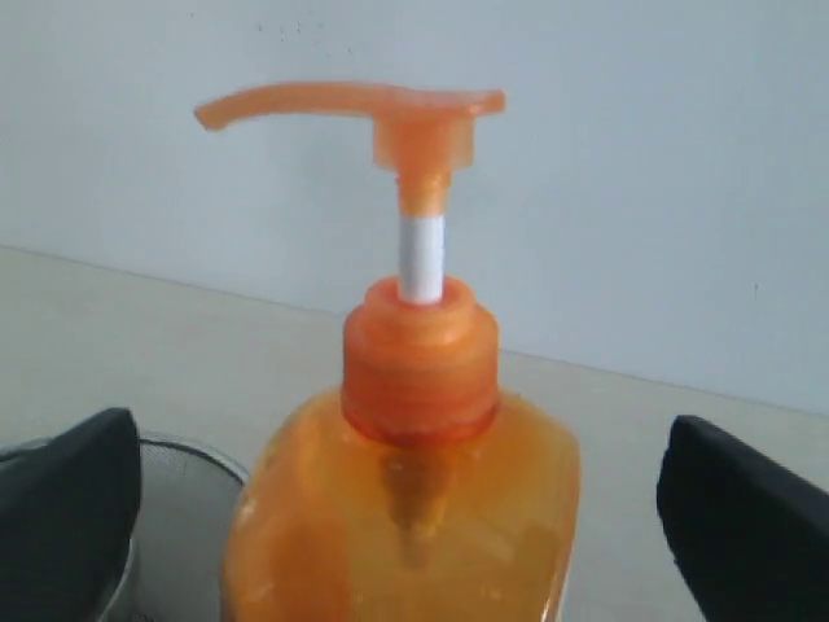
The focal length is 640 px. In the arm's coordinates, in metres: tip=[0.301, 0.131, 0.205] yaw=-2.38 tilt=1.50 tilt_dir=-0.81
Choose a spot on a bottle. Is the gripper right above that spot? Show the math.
Bottle: pixel (421, 376)
Going straight down, the gripper lands at: (413, 562)
Gap right in the picture: about 0.002 m
Gap up in the picture: about 0.014 m
Picture right, in the arm's axes = (cos(yaw), sin(yaw)) = (cos(-2.38), sin(-2.38)) = (-0.724, -0.690)
Picture up, in the arm's axes = (-sin(yaw), cos(yaw)) = (0.690, -0.724)
Move = gap right * picture right + gap up * picture up = 0.002 * (-0.724, -0.690) + 0.014 * (0.690, -0.724) = (0.008, -0.012) m
New position = tip + move = (0.301, 0.131) + (0.008, -0.012) = (0.309, 0.119) m
Length of the move = sqrt(0.008^2 + (-0.012)^2) = 0.014 m
Lined up (within 0.02 m)? 0.014 < 0.02, so yes
